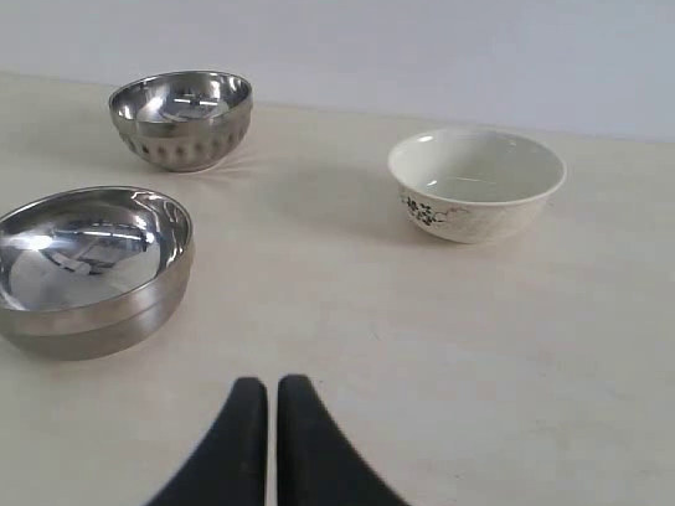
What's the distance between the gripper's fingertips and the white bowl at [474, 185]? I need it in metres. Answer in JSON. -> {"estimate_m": 0.438}
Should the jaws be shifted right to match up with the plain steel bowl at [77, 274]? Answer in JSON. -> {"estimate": false}
